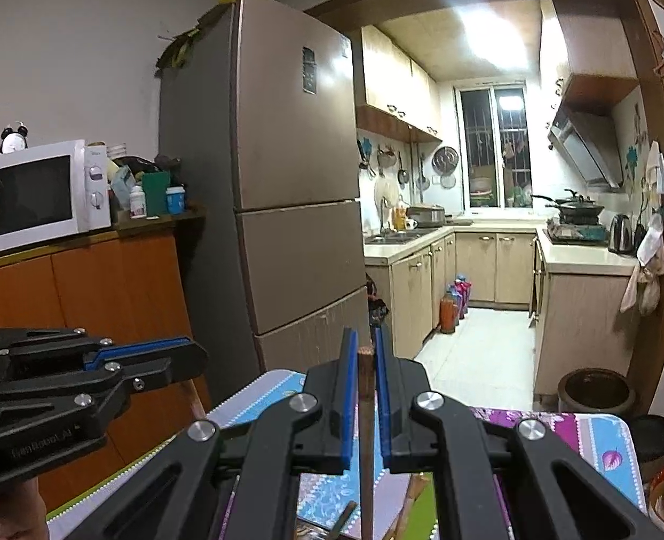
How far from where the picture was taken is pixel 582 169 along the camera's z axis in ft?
6.02

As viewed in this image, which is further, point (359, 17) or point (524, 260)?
point (524, 260)

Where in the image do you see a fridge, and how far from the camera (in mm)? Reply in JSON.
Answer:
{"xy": [285, 184], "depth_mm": 937}

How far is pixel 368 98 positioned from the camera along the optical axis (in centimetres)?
173.1

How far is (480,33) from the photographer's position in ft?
5.83

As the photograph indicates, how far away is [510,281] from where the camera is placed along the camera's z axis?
2.65m

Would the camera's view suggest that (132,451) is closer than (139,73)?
Yes

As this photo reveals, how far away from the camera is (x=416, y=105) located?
2398 mm

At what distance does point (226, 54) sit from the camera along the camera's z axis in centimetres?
78.0

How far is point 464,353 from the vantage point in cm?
213.6

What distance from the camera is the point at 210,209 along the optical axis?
0.94 meters

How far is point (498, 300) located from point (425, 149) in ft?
5.65

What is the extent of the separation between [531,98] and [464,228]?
62.94 inches

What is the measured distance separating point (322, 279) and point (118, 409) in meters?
1.01

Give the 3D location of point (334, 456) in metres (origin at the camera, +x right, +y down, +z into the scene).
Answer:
(0.000, 0.043, 0.066)

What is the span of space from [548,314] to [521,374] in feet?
2.21

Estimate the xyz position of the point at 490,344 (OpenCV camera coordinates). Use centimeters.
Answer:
(116.8, 56.4, 219.3)
